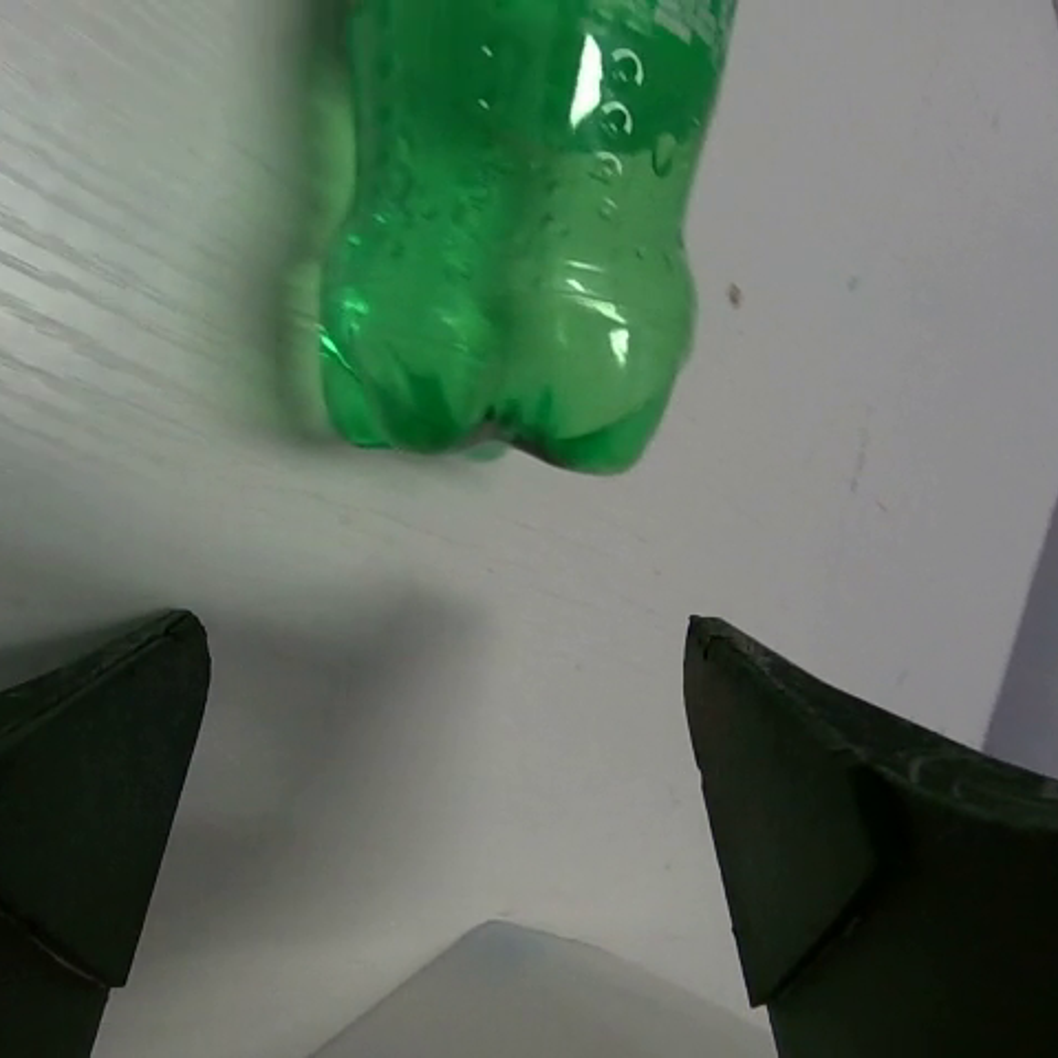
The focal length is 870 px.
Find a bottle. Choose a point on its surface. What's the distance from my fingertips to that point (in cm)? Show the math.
Where the fingertips would meet: pixel (439, 635), depth: about 14.9 cm
Bottle: pixel (510, 281), depth: about 12.1 cm
Forward = object depth - fingertip depth = 12.1 - 14.9 = -2.8 cm
Right of the fingertips: about 1.1 cm
Down from the fingertips: about -5.3 cm
Straight-line distance = sqrt(forward^2 + right^2 + down^2) = sqrt((-2.8)^2 + 1.1^2 + (-5.3)^2) = 6.1 cm
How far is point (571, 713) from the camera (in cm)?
23.1
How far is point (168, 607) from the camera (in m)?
0.148
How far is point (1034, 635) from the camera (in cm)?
55.6
